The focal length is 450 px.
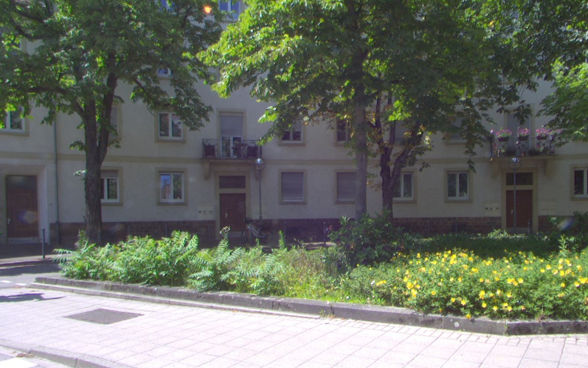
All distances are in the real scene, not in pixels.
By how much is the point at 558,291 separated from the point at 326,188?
1953cm

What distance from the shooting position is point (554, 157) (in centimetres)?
2182

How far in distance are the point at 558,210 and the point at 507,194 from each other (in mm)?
2594

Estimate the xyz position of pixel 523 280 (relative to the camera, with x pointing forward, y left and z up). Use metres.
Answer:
(5.02, -2.70, -1.08)

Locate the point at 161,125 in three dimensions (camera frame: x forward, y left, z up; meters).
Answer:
(23.33, 6.66, 2.79)

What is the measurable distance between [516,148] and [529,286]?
20753 mm

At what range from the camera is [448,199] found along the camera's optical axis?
23966 millimetres

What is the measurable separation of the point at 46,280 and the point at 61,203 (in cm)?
1236

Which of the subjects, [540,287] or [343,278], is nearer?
[540,287]

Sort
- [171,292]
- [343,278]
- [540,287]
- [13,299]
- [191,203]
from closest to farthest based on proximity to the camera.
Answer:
[540,287], [343,278], [171,292], [13,299], [191,203]

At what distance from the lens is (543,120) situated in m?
22.9

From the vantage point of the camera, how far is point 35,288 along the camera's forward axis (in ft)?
33.1

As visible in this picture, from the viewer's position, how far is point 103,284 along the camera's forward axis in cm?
890

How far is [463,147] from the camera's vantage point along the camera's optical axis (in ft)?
78.1

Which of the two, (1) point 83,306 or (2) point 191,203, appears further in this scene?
(2) point 191,203

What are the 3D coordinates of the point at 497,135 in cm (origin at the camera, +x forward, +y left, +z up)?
(2283, -1054, 239)

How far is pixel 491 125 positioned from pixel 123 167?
18935mm

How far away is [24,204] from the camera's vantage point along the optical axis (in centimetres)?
2139

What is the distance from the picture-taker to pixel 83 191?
2168cm

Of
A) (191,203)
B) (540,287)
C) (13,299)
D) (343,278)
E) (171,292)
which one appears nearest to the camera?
(540,287)

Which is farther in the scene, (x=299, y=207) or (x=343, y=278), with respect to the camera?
(x=299, y=207)

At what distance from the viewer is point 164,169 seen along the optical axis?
22.9m

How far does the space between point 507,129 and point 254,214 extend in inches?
555
